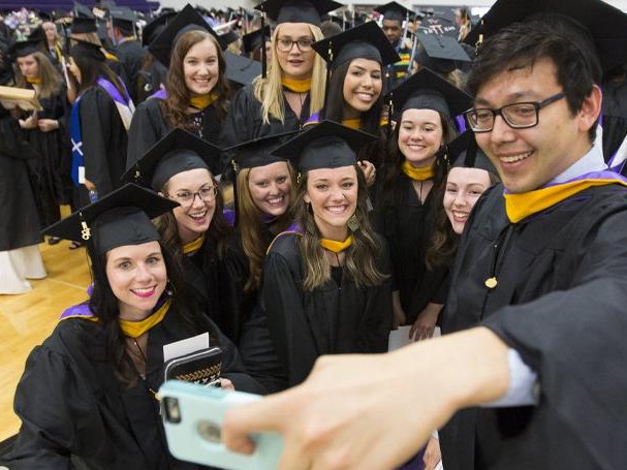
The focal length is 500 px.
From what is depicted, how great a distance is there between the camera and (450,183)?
7.87ft

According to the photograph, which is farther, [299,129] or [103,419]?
[299,129]

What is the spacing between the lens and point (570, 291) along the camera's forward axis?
0.64 meters

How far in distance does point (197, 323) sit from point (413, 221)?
1.34 meters

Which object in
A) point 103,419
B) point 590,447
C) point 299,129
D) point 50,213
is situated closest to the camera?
point 590,447

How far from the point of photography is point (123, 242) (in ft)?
6.07

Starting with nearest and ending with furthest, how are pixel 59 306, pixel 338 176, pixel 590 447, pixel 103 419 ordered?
pixel 590 447 < pixel 103 419 < pixel 338 176 < pixel 59 306

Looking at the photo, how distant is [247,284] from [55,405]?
1200 millimetres

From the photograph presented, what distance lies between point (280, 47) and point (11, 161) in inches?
108

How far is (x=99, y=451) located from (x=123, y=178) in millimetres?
1292

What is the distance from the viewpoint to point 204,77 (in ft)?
11.1

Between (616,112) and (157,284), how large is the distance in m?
3.05

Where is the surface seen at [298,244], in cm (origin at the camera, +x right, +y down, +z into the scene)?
(-7, 4, 227)

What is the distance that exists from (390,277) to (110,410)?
1.35m

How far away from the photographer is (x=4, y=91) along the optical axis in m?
4.55

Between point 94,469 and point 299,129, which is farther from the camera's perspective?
point 299,129

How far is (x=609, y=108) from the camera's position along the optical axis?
3213mm

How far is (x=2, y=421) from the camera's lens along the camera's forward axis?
3047 mm

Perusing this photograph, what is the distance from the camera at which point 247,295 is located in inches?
109

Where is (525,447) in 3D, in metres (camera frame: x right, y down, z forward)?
(0.28, 0.28, 0.64)

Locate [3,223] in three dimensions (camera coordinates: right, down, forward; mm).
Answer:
(-2659, -98, 4347)

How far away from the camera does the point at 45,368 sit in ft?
5.59

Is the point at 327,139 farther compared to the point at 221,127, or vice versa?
the point at 221,127
